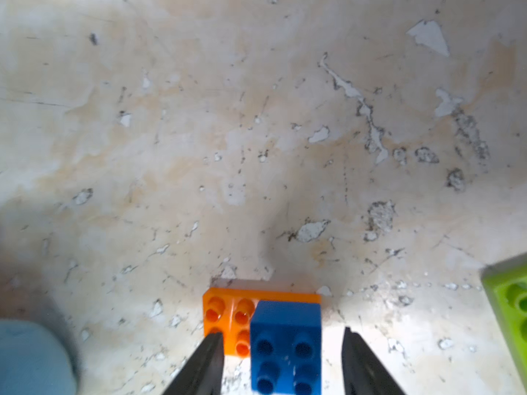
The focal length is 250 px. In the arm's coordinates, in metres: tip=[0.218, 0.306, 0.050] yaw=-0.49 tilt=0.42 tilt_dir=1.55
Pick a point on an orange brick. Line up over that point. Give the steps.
Orange brick: pixel (228, 305)
Spot straight below the gripper: (279, 334)
Error right in the image ≈ -0.030 m
Error up in the image ≈ 0.000 m
Image right, in the arm's axes = (cos(yaw), sin(yaw)) = (cos(-0.49), sin(-0.49)) = (0.882, -0.471)
Image up, in the arm's axes = (-sin(yaw), cos(yaw)) = (0.471, 0.882)
Move = error right × image right + error up × image up = -0.030 × (0.882, -0.471) + 0.000 × (0.471, 0.882) = (-0.026, 0.014) m
Target = tip + move = (0.218, 0.306) + (-0.026, 0.014) = (0.192, 0.320) m
Distance to move = √((-0.026)² + 0.014²) = 0.030 m
Lined up already (within 0.02 m)? 0.030 ≥ 0.02, so no
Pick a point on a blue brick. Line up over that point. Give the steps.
Blue brick: pixel (284, 327)
Spot straight below the gripper: (279, 334)
Error right in the image ≈ 0.003 m
Error up in the image ≈ 0.004 m
Image right, in the arm's axes = (cos(yaw), sin(yaw)) = (cos(-0.49), sin(-0.49)) = (0.882, -0.471)
Image up, in the arm's axes = (-sin(yaw), cos(yaw)) = (0.471, 0.882)
Move = error right × image right + error up × image up = 0.003 × (0.882, -0.471) + 0.004 × (0.471, 0.882) = (0.005, 0.002) m
Target = tip + move = (0.218, 0.306) + (0.005, 0.002) = (0.223, 0.308) m
Distance to move = √(0.005² + 0.002²) = 0.005 m
Lined up already (within 0.02 m)? 0.005 < 0.02, so yes
